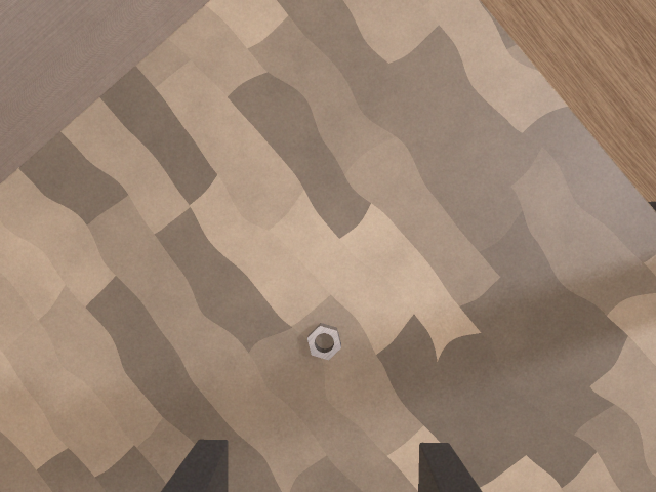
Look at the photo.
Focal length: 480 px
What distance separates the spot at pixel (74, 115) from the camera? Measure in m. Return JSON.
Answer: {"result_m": 0.813}
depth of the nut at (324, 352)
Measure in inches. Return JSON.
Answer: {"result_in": 15.7}
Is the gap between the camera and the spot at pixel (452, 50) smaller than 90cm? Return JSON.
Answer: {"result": true}
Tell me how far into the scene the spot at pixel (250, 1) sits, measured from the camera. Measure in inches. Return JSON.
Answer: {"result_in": 15.9}
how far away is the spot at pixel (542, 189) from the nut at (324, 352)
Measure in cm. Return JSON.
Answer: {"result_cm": 22.8}
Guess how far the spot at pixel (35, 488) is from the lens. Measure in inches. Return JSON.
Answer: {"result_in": 16.7}
